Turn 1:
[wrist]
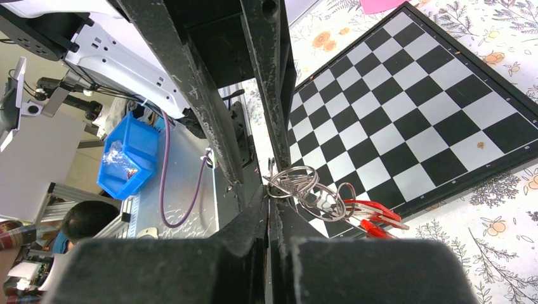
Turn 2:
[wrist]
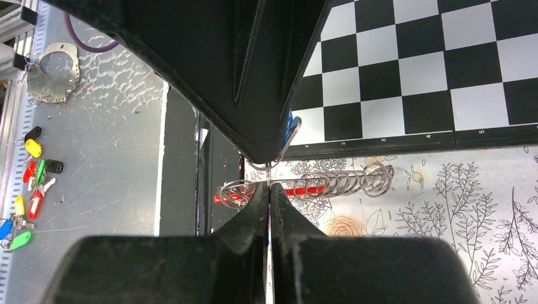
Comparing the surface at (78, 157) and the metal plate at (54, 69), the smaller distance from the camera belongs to the surface at (78, 157).
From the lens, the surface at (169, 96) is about 38.3 cm away.
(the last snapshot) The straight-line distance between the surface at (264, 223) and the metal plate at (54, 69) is 62.4 cm.
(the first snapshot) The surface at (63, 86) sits 79.3 cm from the camera.
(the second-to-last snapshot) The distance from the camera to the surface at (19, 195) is 179.0 cm.
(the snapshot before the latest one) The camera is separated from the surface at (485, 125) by 29.9 cm.
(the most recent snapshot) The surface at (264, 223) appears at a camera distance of 9.0 cm.
